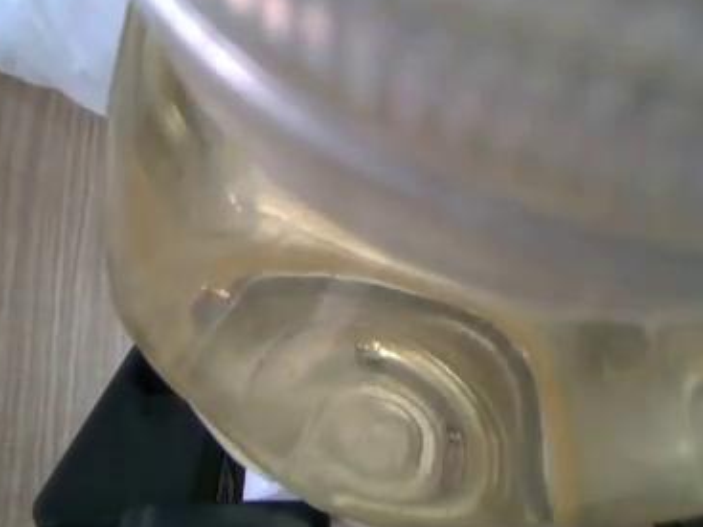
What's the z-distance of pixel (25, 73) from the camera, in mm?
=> About 291 mm.
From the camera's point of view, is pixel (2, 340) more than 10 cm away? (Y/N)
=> Y.
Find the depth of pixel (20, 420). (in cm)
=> The depth is 21.2 cm.
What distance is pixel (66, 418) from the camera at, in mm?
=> Somewhere near 218 mm.
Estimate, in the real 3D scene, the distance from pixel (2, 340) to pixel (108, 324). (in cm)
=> Straight line: 3.6 cm.
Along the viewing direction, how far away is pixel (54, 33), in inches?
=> It's about 10.7 in away.
